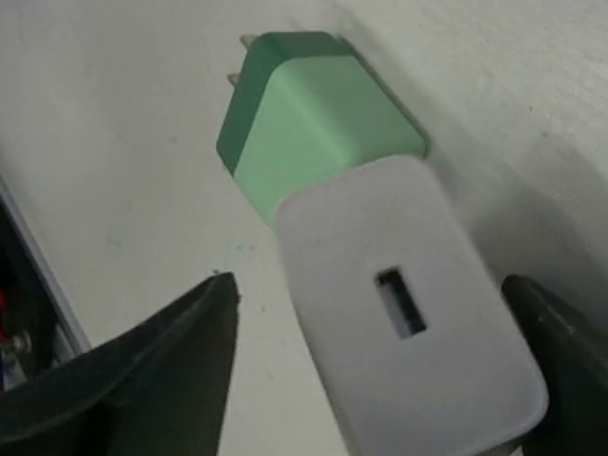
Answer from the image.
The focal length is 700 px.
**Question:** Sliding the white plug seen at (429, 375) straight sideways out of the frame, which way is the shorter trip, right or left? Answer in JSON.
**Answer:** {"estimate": "right"}

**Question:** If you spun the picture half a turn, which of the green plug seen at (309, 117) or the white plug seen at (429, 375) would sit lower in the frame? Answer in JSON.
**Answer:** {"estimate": "the green plug"}

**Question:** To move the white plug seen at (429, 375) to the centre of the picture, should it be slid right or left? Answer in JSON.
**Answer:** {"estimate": "left"}

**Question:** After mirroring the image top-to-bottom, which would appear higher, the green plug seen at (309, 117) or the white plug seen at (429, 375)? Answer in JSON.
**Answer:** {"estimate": "the white plug"}

